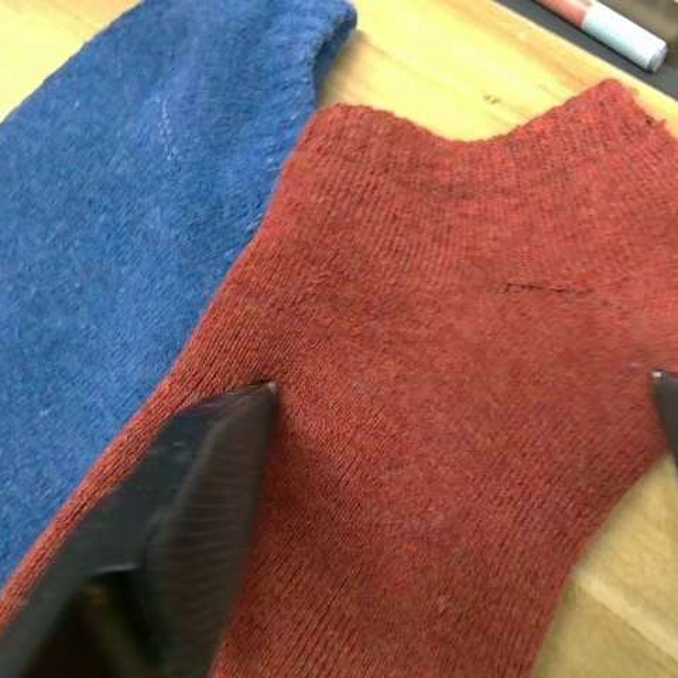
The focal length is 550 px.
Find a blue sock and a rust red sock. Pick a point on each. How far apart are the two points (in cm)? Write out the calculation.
Blue sock: at (122, 189), depth ~ 12.1 cm
Rust red sock: at (461, 310), depth ~ 10.5 cm
Difference across the image ~ 7.9 cm
Depth difference = 12.1 - 10.5 = 1.6 cm
Distance = sqrt(difference across the image**2 + depth difference**2) = sqrt(7.9**2 + 1.6**2) = 8.1 cm
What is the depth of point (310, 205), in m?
0.105
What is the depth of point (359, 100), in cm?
13.1
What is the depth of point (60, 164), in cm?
12.1
